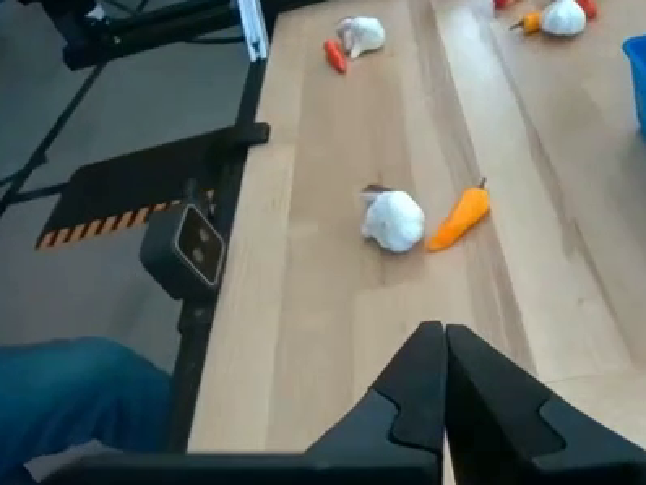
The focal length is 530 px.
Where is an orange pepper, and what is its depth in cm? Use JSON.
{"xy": [469, 210], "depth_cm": 32.9}
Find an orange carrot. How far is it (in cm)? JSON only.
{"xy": [333, 52], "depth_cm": 51.1}
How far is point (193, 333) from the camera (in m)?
0.326
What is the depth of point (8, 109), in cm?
268.7
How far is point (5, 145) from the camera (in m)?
2.424
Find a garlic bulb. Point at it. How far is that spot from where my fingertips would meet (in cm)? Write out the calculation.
Where the fingertips would meet: at (449, 344), depth ≈ 10.9 cm
Garlic bulb: at (361, 31), depth ≈ 50.5 cm
Ahead = object depth − fingertip depth = 50.5 − 10.9 = 39.6 cm
Right of the fingertips ≈ -4.6 cm
Down from the fingertips ≈ -23.2 cm
Distance = √(ahead² + right² + down²) = √(39.6² + (-4.6)² + (-23.2)²) = 46.1 cm
